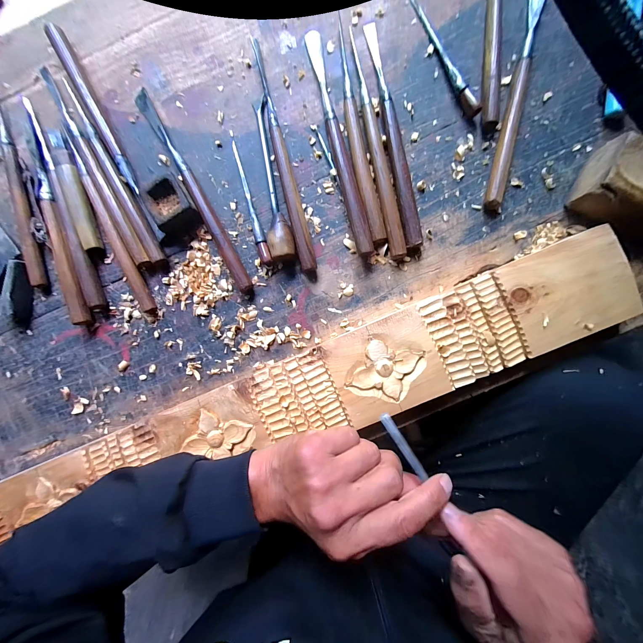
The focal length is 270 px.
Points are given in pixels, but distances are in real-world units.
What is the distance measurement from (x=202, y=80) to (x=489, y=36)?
0.324 m

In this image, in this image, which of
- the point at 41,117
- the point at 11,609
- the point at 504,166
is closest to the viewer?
the point at 11,609

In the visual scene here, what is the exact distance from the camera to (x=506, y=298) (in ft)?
0.922

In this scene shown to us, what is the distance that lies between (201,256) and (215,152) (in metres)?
0.124

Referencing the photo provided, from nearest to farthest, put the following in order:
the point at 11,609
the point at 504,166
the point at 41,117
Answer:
1. the point at 11,609
2. the point at 504,166
3. the point at 41,117

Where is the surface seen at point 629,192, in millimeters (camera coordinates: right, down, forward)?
(293, -123, 258)

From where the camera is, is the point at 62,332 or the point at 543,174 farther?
the point at 62,332

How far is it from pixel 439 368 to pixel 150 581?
1087mm

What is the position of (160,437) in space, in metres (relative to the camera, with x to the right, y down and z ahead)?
(-0.178, 0.128, 0.300)

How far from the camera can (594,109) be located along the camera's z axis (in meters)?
0.303

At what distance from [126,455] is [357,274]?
0.332 meters

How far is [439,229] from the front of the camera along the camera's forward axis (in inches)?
12.20

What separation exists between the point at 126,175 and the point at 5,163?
0.494 ft

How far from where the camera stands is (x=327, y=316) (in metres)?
0.317

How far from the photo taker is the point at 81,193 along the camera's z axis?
1.038 ft

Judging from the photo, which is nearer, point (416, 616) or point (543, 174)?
point (416, 616)

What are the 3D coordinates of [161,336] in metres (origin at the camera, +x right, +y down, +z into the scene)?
(-0.193, 0.018, 0.329)

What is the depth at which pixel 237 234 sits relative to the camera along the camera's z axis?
323 mm

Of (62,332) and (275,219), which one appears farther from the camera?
(62,332)

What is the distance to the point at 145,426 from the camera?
0.304m

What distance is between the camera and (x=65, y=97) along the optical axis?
1.050 ft

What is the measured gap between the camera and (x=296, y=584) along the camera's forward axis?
24.4 cm

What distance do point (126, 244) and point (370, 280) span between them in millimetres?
285
